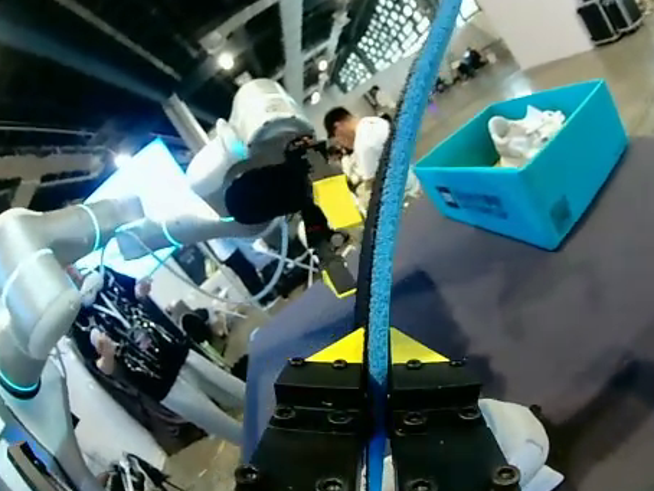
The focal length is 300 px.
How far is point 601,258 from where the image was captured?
10.48 inches

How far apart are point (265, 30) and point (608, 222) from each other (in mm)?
7389

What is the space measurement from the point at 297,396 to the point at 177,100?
717.0 cm

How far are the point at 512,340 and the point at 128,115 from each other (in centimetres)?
703.5

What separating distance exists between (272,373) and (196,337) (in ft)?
10.007

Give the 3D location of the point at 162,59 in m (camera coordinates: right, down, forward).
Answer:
(-3.569, -3.575, 4.668)

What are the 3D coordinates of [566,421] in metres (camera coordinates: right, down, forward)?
(0.208, 0.173, 0.179)

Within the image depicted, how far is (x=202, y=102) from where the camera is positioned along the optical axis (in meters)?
6.461

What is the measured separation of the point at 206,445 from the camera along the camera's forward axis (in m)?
2.029

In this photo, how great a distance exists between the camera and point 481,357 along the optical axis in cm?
32.1

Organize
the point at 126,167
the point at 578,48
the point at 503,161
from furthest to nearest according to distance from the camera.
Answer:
1. the point at 578,48
2. the point at 126,167
3. the point at 503,161

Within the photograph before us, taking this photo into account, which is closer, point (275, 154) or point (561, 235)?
point (275, 154)

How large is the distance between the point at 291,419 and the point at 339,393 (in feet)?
0.049

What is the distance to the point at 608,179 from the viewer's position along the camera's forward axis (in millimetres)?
329

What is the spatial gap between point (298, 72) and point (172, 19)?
368.6 cm

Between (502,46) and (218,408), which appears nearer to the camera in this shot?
(218,408)

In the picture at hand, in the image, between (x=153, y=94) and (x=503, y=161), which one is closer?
(x=503, y=161)

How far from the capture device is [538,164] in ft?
1.001

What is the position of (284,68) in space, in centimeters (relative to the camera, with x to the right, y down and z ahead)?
(-125.4, -445.7, 679.0)

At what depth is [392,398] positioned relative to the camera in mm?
76

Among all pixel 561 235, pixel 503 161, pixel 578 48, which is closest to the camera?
pixel 561 235

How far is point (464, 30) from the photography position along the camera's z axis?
506.8cm

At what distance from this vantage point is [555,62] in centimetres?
337.6
